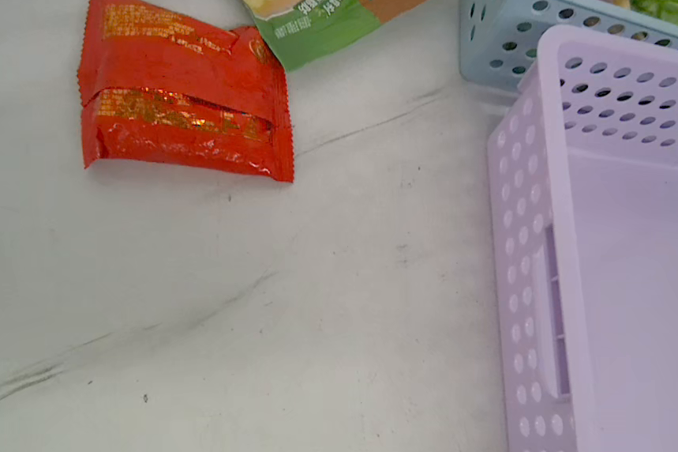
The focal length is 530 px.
Width of the red packet please. Round it. 0.10 m
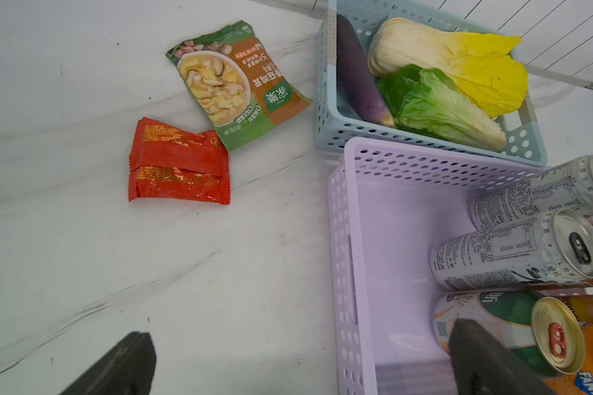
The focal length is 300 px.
Width of the red foil packet please. Round it. 0.07 m
